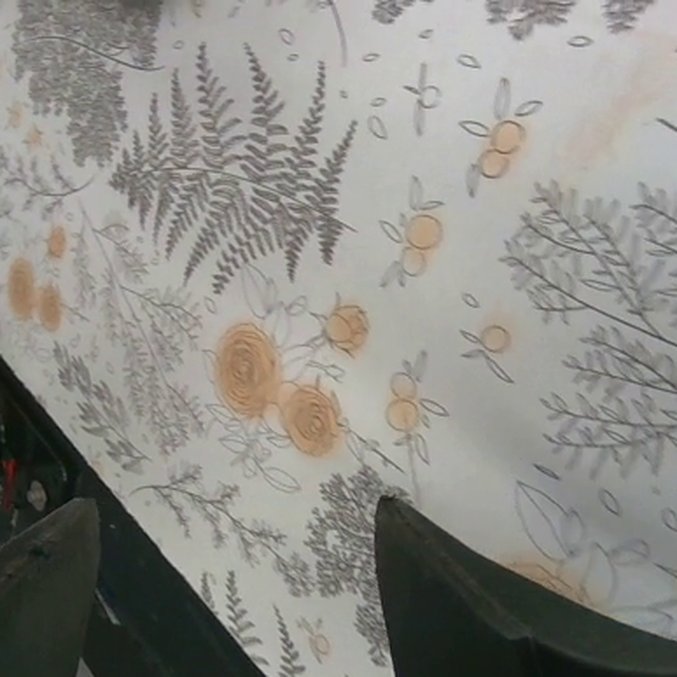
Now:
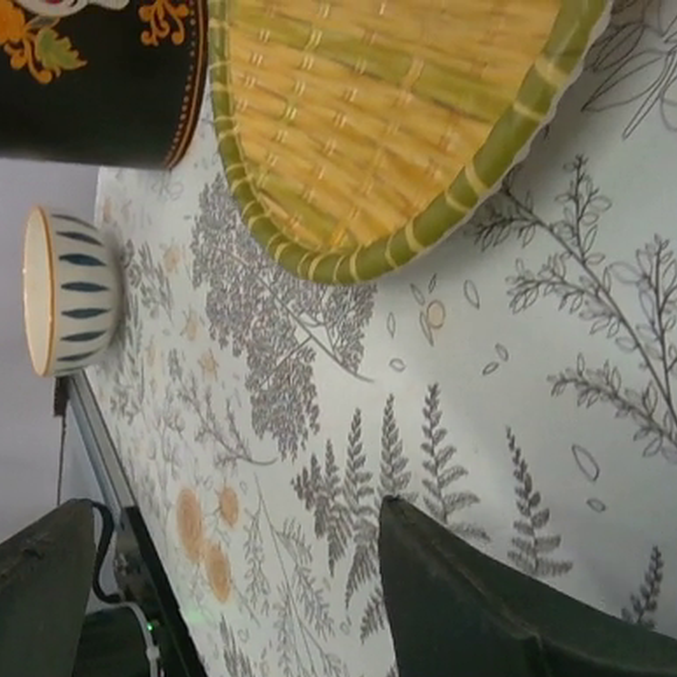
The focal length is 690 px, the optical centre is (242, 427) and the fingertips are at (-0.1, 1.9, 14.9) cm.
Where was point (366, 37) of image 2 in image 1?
out of view
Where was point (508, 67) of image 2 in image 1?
out of view
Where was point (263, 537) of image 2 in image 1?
[88, 245]
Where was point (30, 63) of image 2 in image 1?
out of view
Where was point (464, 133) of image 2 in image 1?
out of view
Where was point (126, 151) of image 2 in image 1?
out of view
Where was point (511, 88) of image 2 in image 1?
out of view
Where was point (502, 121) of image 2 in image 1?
out of view
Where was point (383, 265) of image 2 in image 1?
out of view
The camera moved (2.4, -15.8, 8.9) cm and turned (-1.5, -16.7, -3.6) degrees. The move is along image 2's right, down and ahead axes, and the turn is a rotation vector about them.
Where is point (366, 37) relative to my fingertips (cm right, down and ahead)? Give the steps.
Same point in image 1: out of view, so can't triangulate
Depth by eye ≈ 19.1 cm
Right of the camera = (x - centre x) · depth / focal length = (366 - 242) · 19.1 / 690 = 3.4 cm
Down from the camera = (y - centre y) · depth / focal length = (37 - 427) · 19.1 / 690 = -10.8 cm
From the fingertips = (right, down, depth) - fingertips = (3.4, -10.8, 19.1) - (-0.1, 1.9, 14.9) = (3.5, -12.7, 4.2) cm
Would closing now pinch that exact spot? no
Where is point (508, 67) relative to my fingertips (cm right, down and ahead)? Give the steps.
Same point in image 1: out of view, so can't triangulate
Depth by eye ≈ 13.8 cm
Right of the camera = (x - centre x) · depth / focal length = (508 - 242) · 13.8 / 690 = 5.3 cm
Down from the camera = (y - centre y) · depth / focal length = (67 - 427) · 13.8 / 690 = -7.2 cm
From the fingertips = (right, down, depth) - fingertips = (5.3, -7.2, 13.8) - (-0.1, 1.9, 14.9) = (5.4, -9.1, -1.1) cm
Would closing now pinch that exact spot? no
